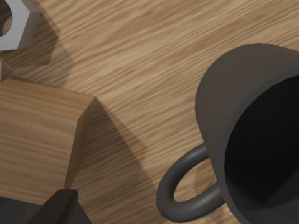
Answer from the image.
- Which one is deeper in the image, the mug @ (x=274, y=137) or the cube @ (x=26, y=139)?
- the mug
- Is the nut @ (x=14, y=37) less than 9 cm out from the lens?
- no
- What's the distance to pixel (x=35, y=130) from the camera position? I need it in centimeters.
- 18.8 cm
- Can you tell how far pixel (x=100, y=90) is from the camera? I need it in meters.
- 0.235 m
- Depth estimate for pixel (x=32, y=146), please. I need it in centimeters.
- 19.0 cm
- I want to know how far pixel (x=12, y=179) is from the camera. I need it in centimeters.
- 19.6 cm
